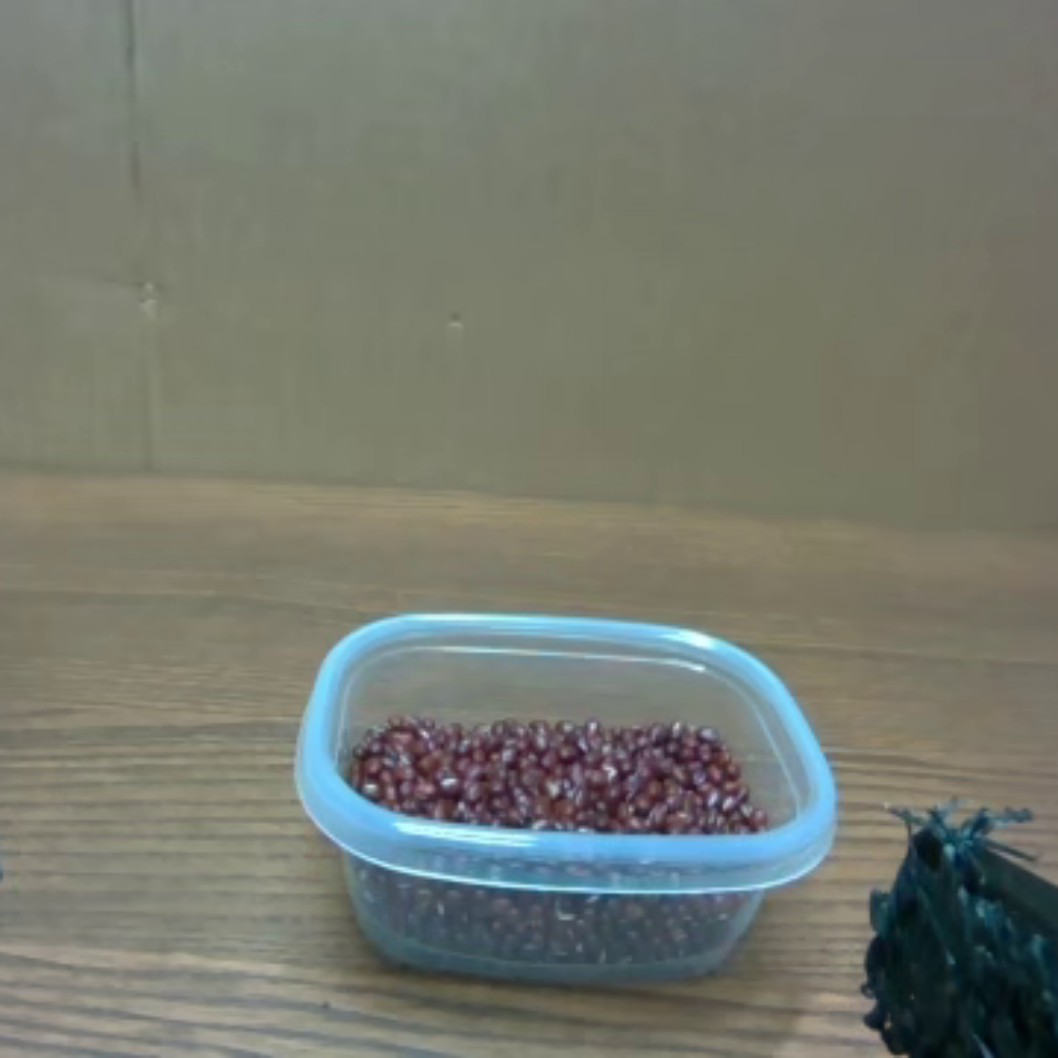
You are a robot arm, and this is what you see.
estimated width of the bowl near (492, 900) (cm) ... 14.9
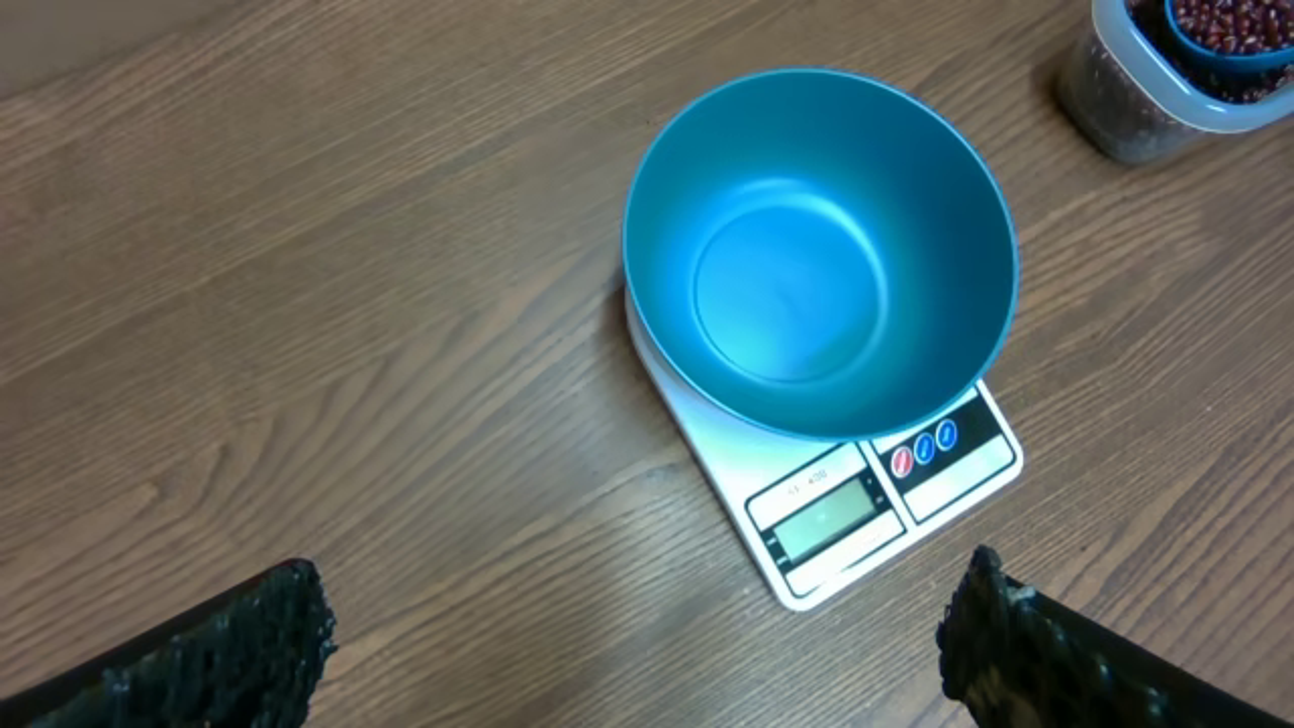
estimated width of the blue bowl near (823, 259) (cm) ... 16.6
